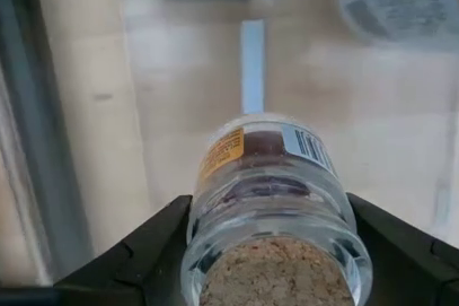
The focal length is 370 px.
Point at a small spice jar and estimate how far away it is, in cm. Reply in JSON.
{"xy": [271, 202], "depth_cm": 7.1}
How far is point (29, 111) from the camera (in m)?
0.159
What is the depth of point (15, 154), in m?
0.160
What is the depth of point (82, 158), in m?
0.173
